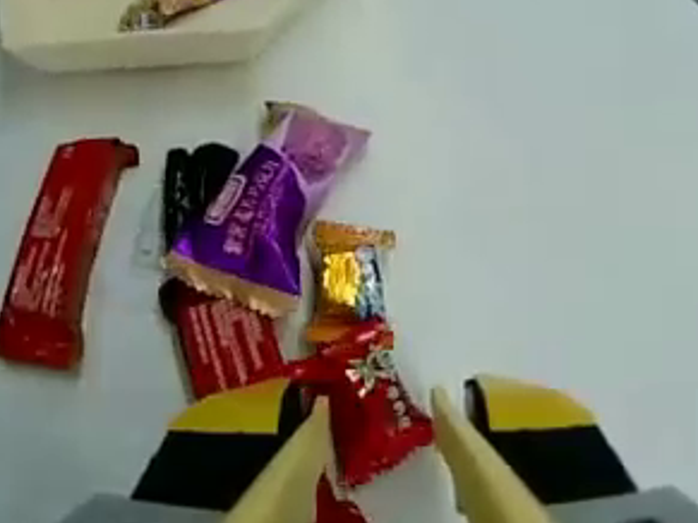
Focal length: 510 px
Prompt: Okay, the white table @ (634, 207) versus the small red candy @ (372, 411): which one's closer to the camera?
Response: The small red candy, I think.

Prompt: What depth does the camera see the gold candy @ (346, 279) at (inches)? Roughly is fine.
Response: Close to 6 inches.

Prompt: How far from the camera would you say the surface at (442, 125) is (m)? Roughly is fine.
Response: About 0.20 metres from the camera.

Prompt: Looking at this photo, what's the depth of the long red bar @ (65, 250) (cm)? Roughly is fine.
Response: It's 15 centimetres away.

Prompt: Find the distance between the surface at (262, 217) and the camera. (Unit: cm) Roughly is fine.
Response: Its depth is about 15 centimetres.

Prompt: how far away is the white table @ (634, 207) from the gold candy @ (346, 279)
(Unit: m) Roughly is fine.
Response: ~0.13 metres

